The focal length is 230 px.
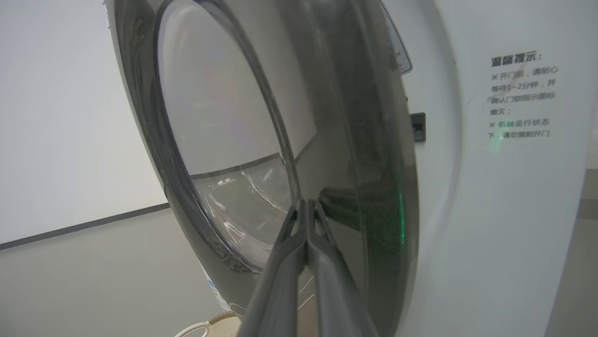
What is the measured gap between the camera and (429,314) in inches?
7.19

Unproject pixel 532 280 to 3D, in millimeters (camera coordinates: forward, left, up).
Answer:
(130, -141, -68)

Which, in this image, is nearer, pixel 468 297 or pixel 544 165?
pixel 544 165

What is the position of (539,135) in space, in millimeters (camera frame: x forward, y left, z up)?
(108, -120, 15)

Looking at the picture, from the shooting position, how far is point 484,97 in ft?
0.385

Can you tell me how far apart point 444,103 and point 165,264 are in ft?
3.213

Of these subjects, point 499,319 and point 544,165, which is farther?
point 499,319

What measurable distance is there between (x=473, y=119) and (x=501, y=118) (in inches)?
0.50

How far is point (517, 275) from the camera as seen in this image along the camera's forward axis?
13.4 cm

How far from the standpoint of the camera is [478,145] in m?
0.126

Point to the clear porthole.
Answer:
(224, 141)

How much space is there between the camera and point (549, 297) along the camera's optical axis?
127mm

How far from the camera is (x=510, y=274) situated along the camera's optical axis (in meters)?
0.136

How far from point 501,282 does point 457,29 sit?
0.505 feet

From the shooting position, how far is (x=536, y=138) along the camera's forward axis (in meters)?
0.110

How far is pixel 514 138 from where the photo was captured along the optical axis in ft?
0.377

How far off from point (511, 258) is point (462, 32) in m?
0.133

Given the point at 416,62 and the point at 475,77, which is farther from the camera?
the point at 416,62
